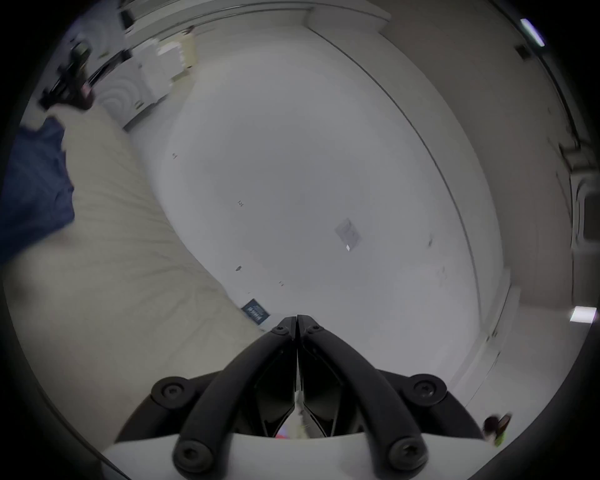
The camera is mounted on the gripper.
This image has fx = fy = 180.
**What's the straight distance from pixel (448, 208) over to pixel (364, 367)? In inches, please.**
Roughly 100.1 inches in a straight line.

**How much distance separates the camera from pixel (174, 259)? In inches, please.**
Estimated at 28.3 inches.

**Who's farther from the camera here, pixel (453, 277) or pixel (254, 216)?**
My answer is pixel (453, 277).

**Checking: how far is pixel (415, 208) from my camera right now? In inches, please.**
The camera is 60.8 inches from pixel (415, 208).

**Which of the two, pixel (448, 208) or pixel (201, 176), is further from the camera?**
The farther one is pixel (448, 208).

